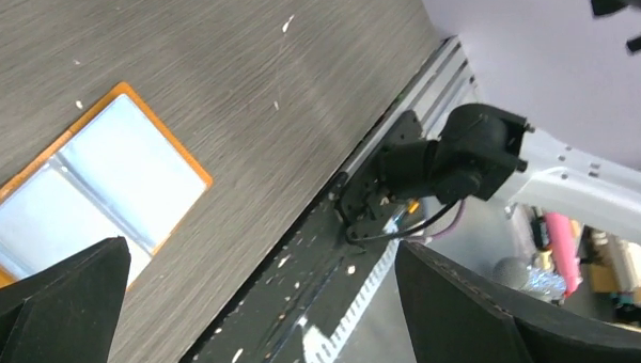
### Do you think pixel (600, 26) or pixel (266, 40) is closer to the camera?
pixel (266, 40)

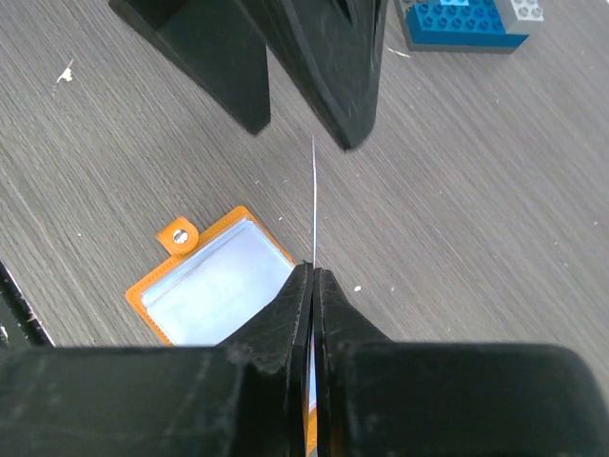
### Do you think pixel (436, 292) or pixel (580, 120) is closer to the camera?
pixel (436, 292)

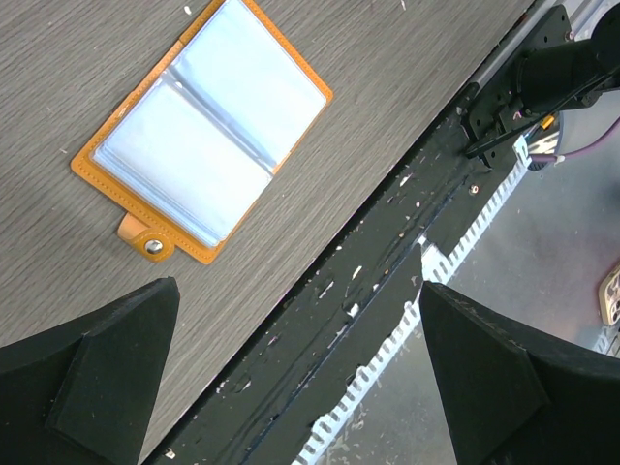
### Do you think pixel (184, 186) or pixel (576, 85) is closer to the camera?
pixel (184, 186)

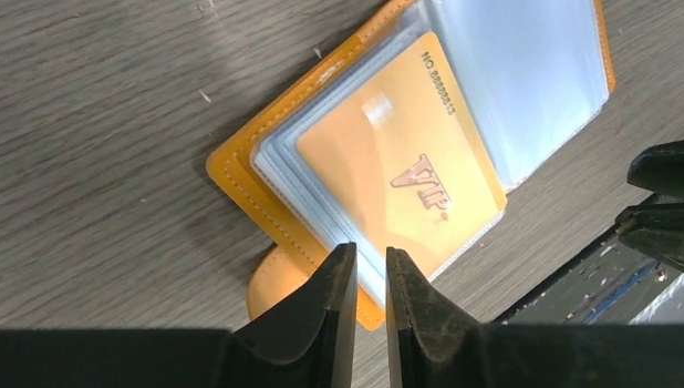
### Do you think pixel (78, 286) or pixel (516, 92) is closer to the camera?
pixel (78, 286)

